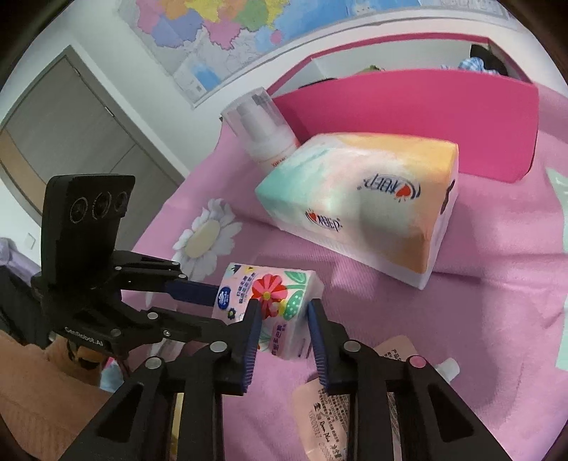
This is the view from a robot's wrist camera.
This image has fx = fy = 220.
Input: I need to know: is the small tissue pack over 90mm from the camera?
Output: yes
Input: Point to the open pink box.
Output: (408,106)
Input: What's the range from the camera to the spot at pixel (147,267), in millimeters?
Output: 167
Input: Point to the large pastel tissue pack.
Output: (362,199)
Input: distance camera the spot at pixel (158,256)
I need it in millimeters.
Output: 320
